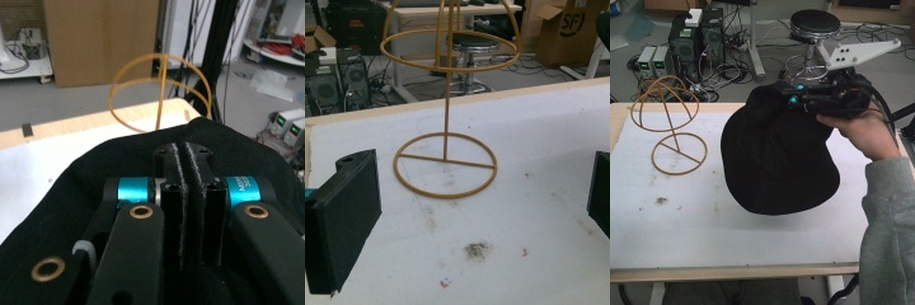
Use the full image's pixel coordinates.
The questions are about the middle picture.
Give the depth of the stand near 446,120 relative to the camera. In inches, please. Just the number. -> 15.7
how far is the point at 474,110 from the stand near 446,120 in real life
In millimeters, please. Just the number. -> 190
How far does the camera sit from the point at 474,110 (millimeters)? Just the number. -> 576
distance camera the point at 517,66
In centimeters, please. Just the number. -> 268.8
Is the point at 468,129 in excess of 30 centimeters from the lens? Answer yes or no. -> Yes
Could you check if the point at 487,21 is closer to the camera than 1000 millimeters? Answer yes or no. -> No
